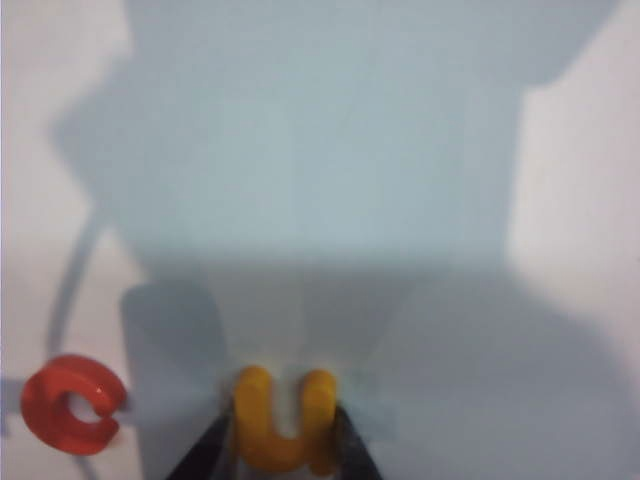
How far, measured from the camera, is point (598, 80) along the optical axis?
0.08 meters

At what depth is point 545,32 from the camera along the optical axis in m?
0.07

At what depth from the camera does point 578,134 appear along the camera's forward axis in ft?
0.26

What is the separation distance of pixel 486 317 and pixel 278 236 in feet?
0.15

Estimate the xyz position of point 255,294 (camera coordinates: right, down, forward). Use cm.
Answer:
(-1.5, 1.2, 9.5)

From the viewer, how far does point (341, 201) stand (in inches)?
3.43

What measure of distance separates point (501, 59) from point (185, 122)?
5.7 centimetres

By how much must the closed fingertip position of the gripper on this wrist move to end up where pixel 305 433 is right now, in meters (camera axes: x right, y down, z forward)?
(0.005, 0.005, 0.003)

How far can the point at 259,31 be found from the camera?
80 millimetres

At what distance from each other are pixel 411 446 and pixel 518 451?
0.02 metres

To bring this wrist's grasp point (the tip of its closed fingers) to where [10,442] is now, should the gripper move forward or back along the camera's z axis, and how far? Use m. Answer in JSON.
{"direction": "forward", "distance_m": 0.020}

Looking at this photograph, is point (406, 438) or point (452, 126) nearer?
point (452, 126)

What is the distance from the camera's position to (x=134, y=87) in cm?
8.5

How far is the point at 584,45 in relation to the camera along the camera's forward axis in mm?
75

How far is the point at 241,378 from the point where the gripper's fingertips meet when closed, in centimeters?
1.2

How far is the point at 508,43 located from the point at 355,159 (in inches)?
1.25

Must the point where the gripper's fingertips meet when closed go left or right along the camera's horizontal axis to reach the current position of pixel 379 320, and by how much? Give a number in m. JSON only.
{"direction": "right", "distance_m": 0.020}

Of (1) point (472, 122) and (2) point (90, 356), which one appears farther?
(2) point (90, 356)

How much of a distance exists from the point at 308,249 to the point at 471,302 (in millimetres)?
34

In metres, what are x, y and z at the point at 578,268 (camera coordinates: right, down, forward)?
(0.048, 0.006, 0.086)

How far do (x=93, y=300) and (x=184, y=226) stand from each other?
28mm

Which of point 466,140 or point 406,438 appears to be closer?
point 466,140

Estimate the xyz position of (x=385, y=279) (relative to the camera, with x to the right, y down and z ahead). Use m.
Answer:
(0.012, 0.008, 0.091)

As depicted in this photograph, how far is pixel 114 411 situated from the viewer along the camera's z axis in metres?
0.10

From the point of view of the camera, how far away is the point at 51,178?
9.2cm
